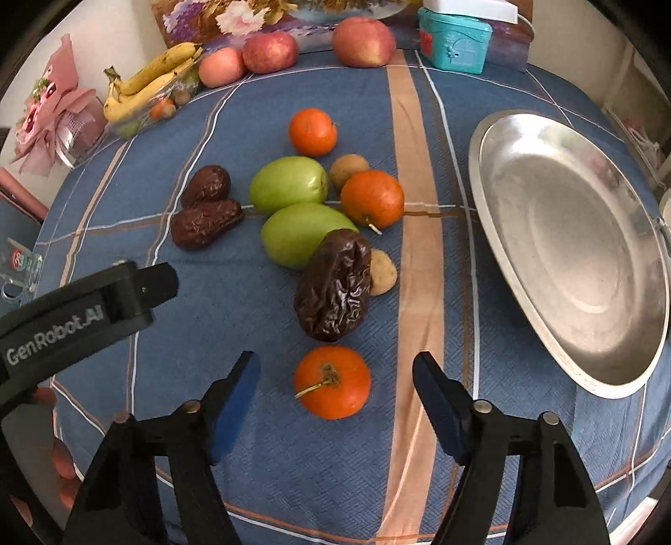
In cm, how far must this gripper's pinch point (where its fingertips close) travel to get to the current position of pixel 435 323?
5.7

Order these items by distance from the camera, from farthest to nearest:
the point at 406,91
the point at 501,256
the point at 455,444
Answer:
the point at 406,91 > the point at 501,256 > the point at 455,444

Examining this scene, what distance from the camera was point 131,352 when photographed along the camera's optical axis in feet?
0.50

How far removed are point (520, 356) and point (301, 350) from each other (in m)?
0.13

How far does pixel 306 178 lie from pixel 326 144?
4.7 centimetres

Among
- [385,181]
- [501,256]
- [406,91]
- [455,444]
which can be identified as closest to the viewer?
[455,444]

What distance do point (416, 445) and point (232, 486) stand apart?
114 mm

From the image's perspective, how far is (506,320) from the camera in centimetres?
12.4

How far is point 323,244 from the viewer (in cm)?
10.4

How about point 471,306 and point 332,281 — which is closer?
point 332,281

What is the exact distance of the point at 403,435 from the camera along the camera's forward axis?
11.5 cm

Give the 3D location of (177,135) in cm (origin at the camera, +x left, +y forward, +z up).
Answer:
(19.4, 23.3, 18.9)

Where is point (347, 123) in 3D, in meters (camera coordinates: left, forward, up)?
(-0.011, 0.184, 0.138)

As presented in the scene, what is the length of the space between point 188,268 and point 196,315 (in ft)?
0.13

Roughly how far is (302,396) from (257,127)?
9.09 inches

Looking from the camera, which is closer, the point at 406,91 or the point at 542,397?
the point at 542,397

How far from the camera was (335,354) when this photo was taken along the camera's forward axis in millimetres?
113

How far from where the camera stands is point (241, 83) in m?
0.25

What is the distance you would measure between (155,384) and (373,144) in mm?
241

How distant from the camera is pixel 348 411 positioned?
10.5 centimetres

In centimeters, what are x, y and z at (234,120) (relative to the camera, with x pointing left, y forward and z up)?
(10.6, 21.5, 17.7)

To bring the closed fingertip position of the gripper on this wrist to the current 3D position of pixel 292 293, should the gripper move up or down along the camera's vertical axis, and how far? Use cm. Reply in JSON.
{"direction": "up", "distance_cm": 3.4}

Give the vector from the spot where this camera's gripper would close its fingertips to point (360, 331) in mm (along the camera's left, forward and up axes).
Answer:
(-13, 7, 13)

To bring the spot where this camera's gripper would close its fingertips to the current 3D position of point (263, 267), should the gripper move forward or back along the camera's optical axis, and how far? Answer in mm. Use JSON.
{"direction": "forward", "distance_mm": 28}

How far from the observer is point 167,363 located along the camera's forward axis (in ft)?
0.48

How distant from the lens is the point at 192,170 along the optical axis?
7.94 inches
